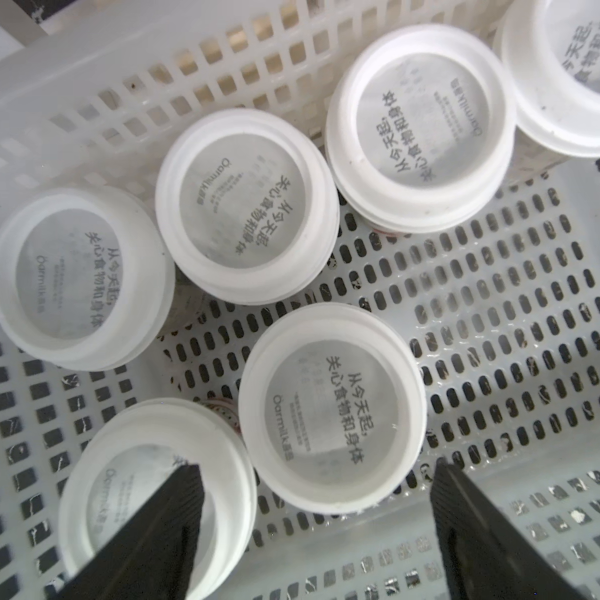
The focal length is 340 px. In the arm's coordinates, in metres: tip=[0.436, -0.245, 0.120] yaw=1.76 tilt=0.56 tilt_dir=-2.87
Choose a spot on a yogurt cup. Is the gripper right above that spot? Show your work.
Yogurt cup: at (331, 390)
Going straight down, the gripper lands at: (323, 449)
Offset right in the image ~ 0.003 m
Offset up in the image ~ 0.020 m
Image right, in the arm's axes = (cos(yaw), sin(yaw)) = (cos(1.76), sin(1.76)) = (-0.188, 0.982)
Image up, in the arm's axes = (-sin(yaw), cos(yaw)) = (-0.982, -0.188)
Move = offset right * image right + offset up * image up = 0.003 * (-0.188, 0.982) + 0.020 * (-0.982, -0.188) = (-0.020, -0.001) m
Target = tip + move = (0.436, -0.245) + (-0.020, -0.001) = (0.416, -0.246) m
Distance to move = sqrt((-0.020)**2 + (-0.001)**2) = 0.02002 m
Lined up (within 0.02 m)? 0.02002 >= 0.02, so no
